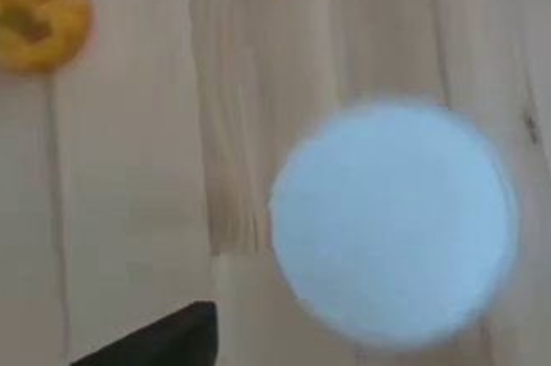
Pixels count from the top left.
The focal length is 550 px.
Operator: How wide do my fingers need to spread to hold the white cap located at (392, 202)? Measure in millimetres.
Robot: about 44 mm
